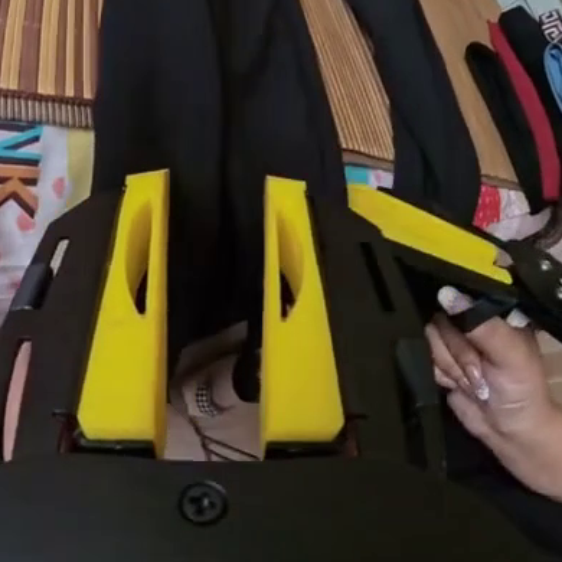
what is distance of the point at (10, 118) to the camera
6 inches
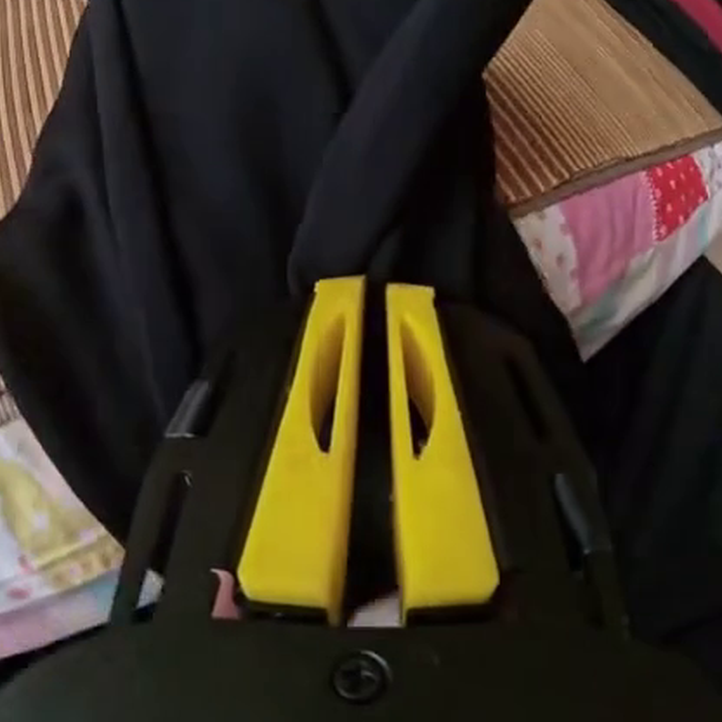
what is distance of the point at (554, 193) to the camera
13 inches
